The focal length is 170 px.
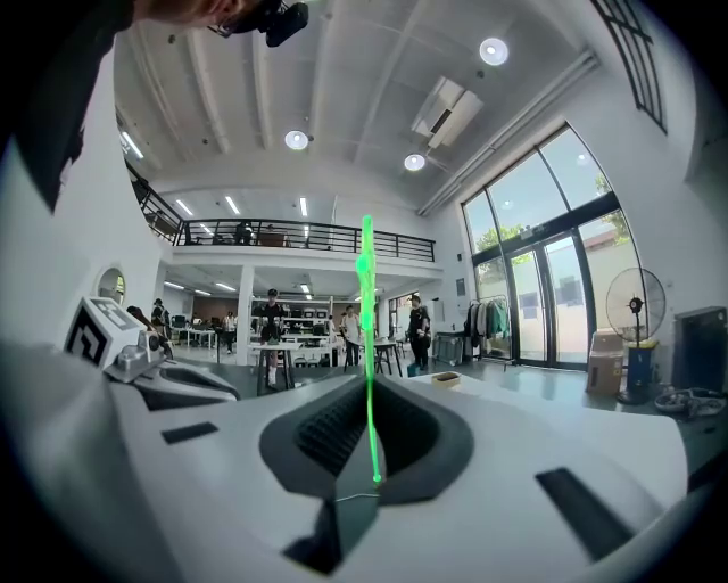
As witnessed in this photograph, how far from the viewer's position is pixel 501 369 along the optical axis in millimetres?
2930

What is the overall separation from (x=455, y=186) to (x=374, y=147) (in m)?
2.74

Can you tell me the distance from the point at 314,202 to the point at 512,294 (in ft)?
23.12

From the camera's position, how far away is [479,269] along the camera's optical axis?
168.12 inches

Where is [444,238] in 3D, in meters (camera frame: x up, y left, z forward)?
(1.640, -2.433, 5.221)

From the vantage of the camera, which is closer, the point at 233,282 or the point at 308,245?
the point at 308,245

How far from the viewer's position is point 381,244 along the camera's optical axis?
5104 mm

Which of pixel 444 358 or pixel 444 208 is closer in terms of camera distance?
pixel 444 358

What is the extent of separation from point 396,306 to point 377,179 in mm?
5139

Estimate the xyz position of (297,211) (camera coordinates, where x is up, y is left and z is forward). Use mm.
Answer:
(3365, 3111, 6757)

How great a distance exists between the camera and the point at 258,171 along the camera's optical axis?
4.35m

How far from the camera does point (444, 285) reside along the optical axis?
16.915ft

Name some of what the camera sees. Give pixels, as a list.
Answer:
- stick [367, 341]

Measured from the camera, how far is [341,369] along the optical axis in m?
3.78

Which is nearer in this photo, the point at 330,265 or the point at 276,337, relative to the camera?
the point at 276,337

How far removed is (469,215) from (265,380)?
6.53 metres

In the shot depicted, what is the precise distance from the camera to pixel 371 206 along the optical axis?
5.47m

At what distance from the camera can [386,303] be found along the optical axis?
25.074ft
